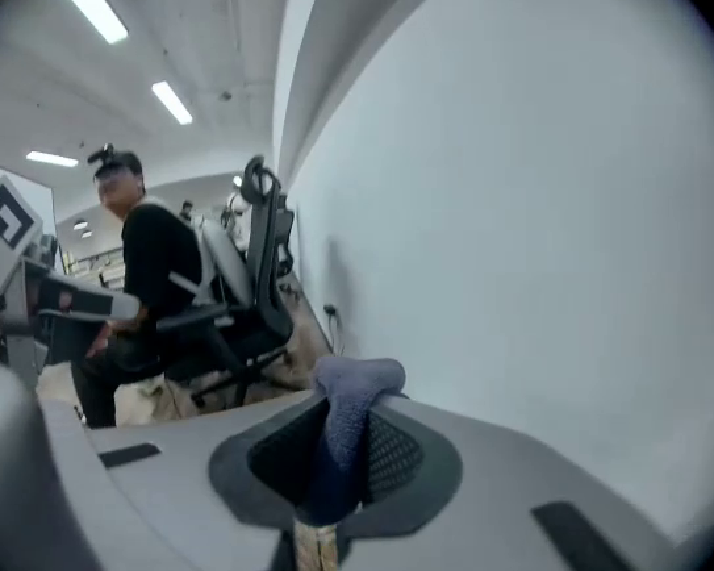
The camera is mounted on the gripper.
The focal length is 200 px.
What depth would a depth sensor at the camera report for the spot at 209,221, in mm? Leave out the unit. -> 700
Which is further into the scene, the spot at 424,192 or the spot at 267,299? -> spot at 267,299
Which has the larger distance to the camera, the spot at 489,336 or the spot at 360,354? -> spot at 360,354
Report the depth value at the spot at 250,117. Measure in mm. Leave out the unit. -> 2987
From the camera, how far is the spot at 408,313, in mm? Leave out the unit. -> 487
